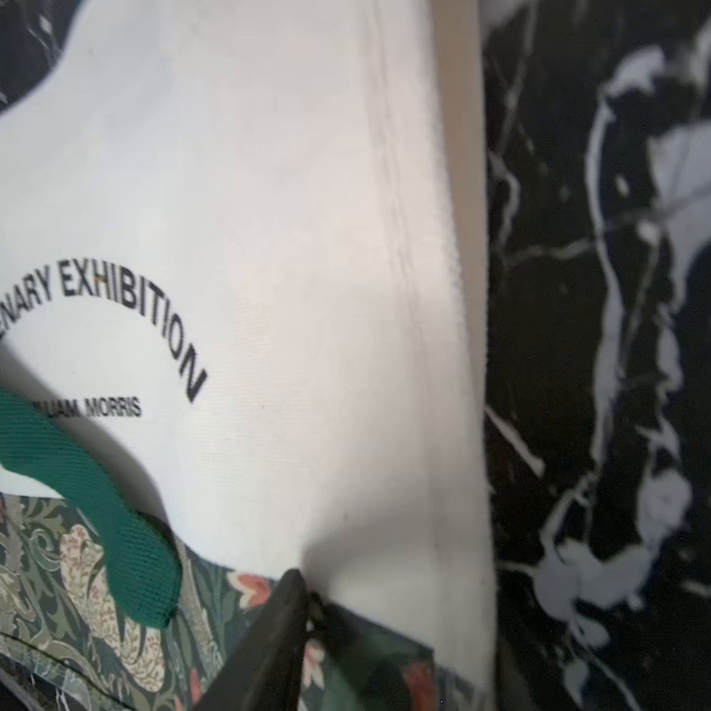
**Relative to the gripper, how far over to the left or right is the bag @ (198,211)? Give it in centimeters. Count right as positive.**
-4

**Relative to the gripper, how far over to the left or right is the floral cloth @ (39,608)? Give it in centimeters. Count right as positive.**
-18

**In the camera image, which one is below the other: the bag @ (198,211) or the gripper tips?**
the gripper tips

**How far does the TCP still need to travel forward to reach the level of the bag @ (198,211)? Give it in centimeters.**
3

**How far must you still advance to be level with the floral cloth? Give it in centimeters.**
7

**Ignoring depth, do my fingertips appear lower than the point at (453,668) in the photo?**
no

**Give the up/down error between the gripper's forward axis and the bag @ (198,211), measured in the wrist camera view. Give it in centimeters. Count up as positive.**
+8

